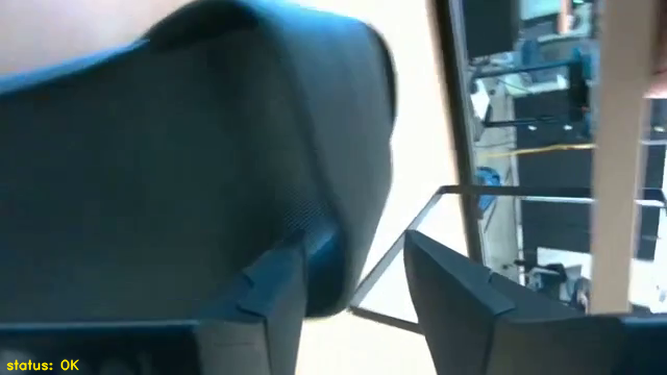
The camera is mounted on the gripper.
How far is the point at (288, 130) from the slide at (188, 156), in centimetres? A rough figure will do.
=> 3 cm
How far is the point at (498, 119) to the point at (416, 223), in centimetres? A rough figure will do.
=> 378 cm
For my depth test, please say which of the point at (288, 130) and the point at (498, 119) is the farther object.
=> the point at (498, 119)
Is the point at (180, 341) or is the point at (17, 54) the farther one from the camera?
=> the point at (17, 54)
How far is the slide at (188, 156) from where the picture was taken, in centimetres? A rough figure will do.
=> 11 cm
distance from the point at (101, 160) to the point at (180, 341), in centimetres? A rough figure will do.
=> 9 cm
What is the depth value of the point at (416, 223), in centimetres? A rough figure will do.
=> 33 cm
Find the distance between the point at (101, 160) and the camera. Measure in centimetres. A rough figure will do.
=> 10 cm
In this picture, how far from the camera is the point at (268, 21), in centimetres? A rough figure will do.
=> 9 cm
